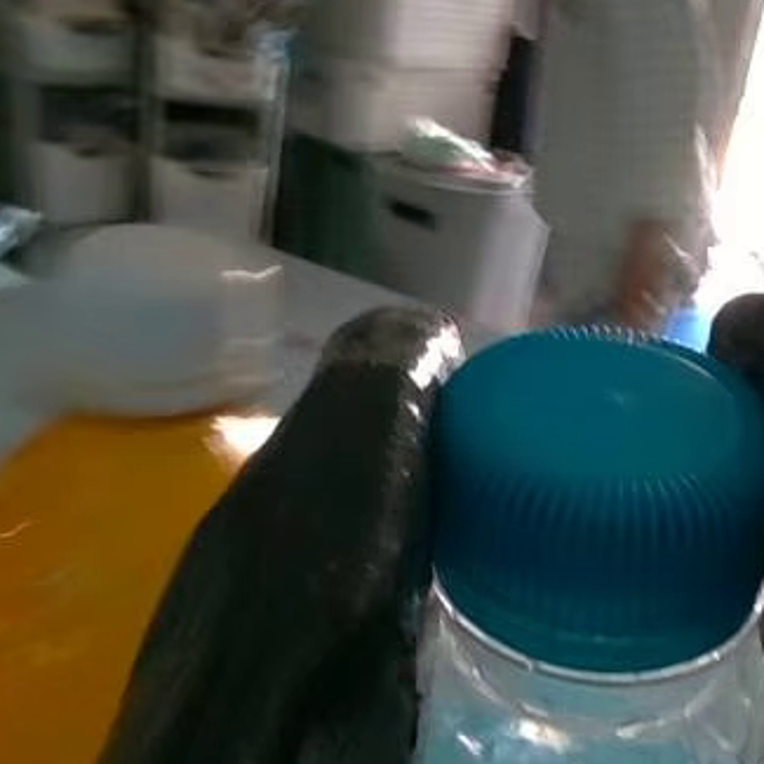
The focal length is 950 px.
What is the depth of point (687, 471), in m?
0.074
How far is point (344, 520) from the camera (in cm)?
6.2
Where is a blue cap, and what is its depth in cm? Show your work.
Location: (607, 471)
Edges: (606, 332), (606, 673)
Apparent size = 673 − 332 = 341 px
True size ≈ 2.9 cm
Depth = focal length × true size / apparent size = 950 × 2.9 / 341 = 8.1 cm
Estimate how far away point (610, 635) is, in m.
0.073
